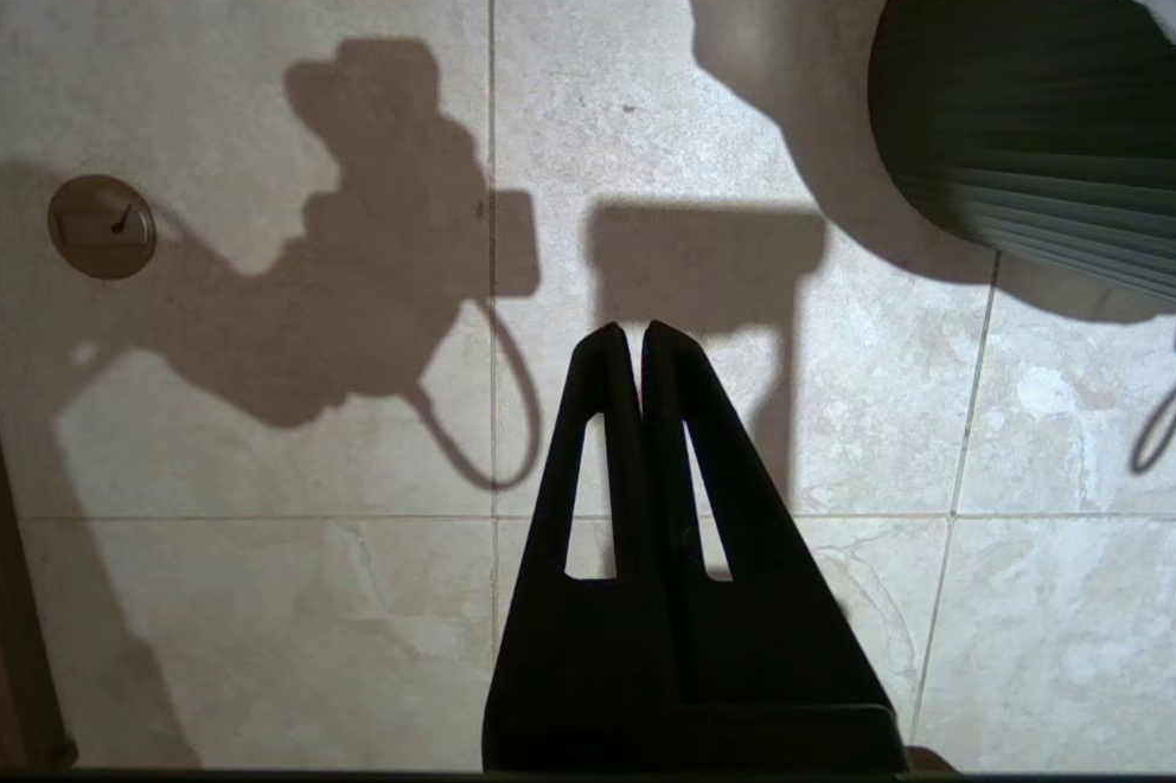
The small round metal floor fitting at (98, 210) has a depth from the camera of 44 centimeters.
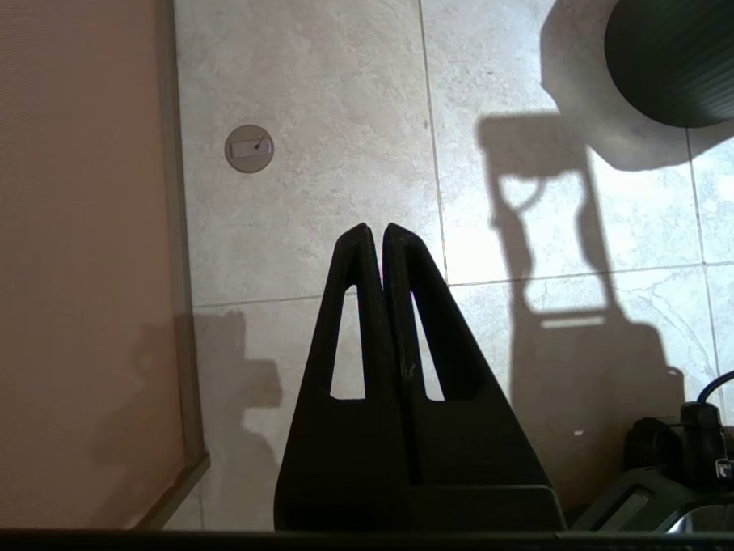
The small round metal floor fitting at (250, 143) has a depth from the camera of 63 centimeters.
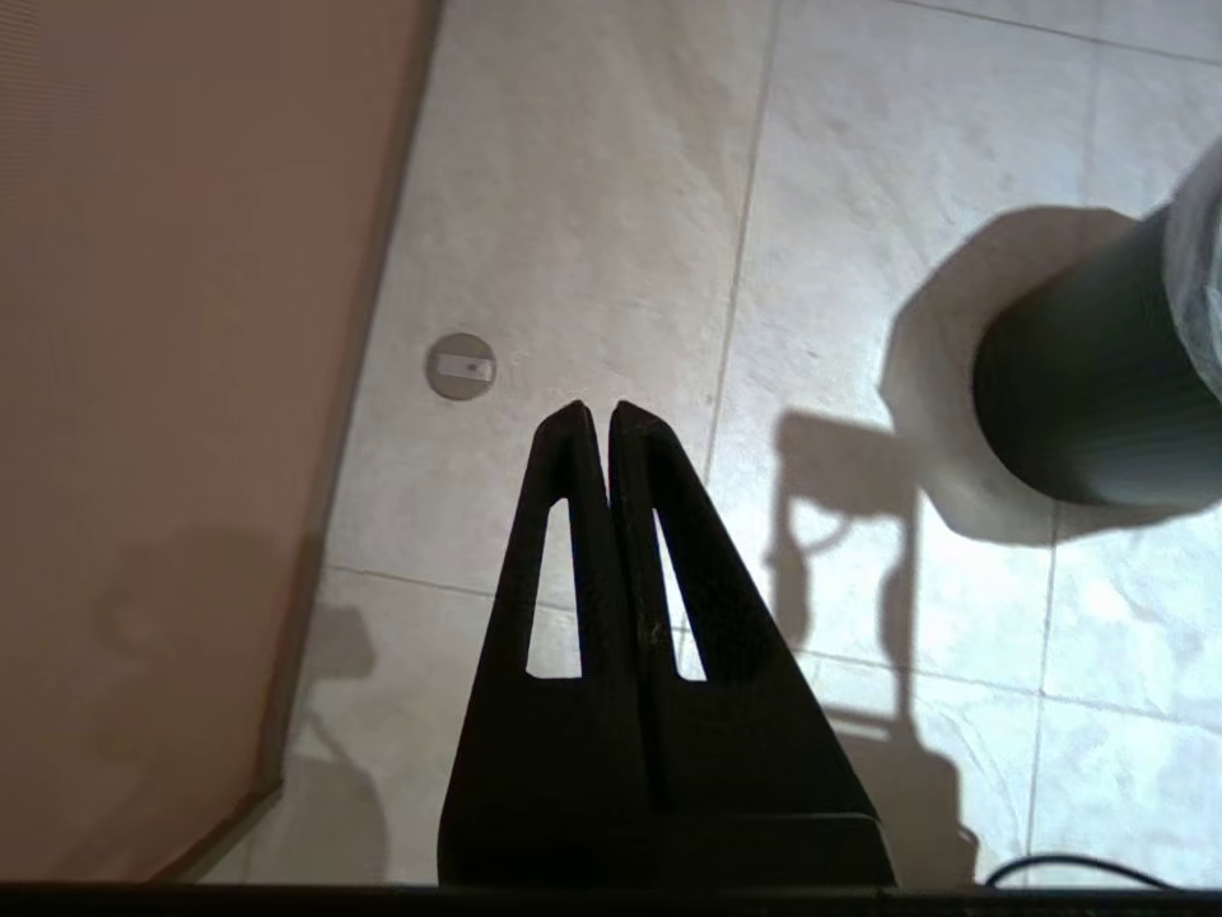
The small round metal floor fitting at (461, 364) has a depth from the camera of 70 centimeters.
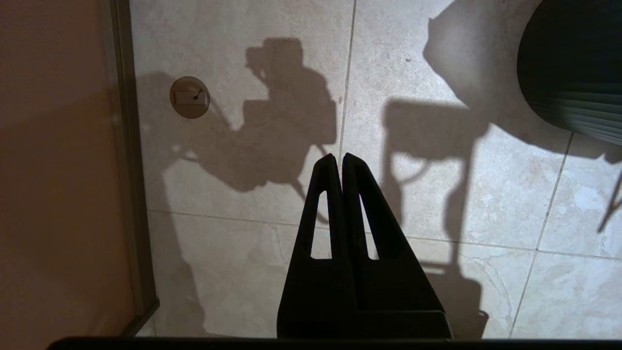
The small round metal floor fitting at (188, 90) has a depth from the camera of 45 centimeters.
